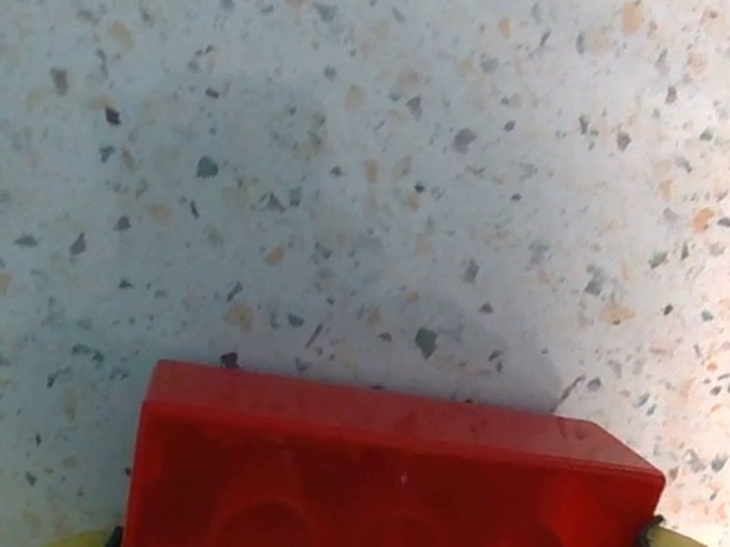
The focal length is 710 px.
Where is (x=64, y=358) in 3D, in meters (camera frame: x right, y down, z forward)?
(-0.039, 0.011, 0.092)

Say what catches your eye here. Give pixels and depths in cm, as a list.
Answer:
- worktop [323,99]: 9.4 cm

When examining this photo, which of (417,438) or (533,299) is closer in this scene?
(417,438)

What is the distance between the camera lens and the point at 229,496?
0.255ft

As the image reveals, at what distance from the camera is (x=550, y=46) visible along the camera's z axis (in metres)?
0.100

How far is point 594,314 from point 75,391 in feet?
0.246

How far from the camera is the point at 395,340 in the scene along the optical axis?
0.333ft

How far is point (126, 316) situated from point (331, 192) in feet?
0.104

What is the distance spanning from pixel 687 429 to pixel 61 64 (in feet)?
0.349

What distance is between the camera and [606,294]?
0.107 meters

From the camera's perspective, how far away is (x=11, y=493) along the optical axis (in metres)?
0.093

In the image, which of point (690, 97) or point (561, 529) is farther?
point (690, 97)

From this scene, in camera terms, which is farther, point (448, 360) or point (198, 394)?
point (448, 360)

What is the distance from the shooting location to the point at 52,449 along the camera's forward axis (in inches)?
3.69

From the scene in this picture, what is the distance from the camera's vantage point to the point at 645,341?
11.0cm

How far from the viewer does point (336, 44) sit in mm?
94

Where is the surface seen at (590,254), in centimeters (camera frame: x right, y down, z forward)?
(3.3, -0.3, 10.6)

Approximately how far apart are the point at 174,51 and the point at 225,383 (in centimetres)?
4.2
